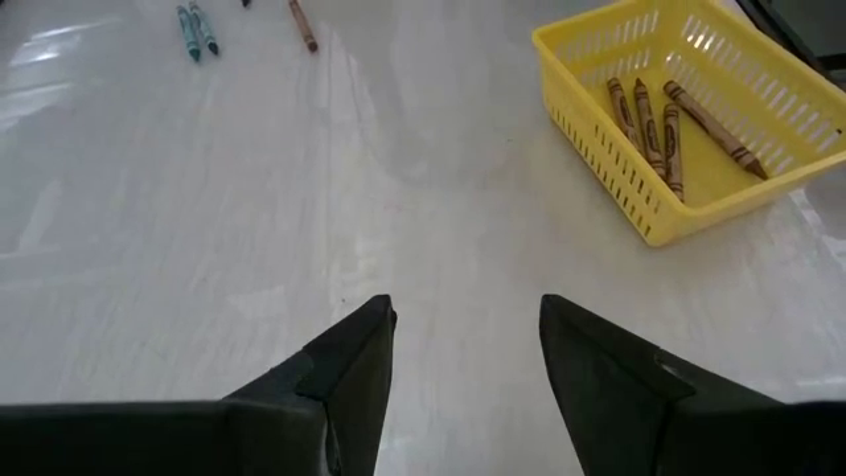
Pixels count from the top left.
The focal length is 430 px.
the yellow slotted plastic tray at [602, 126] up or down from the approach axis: up
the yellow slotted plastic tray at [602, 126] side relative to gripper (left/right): right
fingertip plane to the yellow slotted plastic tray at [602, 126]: 5.4 inches
